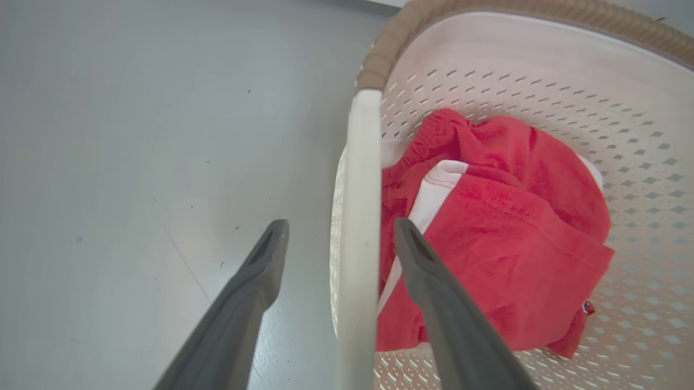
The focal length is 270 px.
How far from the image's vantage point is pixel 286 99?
0.236m

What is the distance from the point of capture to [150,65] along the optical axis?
22.3 cm

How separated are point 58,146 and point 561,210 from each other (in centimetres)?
38.8

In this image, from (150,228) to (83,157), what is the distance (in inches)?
3.18

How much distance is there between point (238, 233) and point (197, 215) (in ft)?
0.118

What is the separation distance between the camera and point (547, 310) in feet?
0.535

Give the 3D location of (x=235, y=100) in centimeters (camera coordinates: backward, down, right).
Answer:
(-23.2, -9.2, -9.6)

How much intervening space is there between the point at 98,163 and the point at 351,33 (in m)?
0.243

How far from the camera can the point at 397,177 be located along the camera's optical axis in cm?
19.6

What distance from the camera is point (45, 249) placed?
19.9cm

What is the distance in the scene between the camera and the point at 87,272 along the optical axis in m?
0.201

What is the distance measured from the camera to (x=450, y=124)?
0.580 ft

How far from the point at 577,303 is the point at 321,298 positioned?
18.0 centimetres

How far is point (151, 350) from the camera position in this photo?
0.660 ft

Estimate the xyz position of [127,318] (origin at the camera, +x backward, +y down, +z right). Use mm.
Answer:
(-203, 88, -170)

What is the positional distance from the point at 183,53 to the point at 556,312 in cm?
34.7

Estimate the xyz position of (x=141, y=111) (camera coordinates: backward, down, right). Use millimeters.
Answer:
(-219, -80, -171)

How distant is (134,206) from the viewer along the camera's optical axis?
0.211 metres
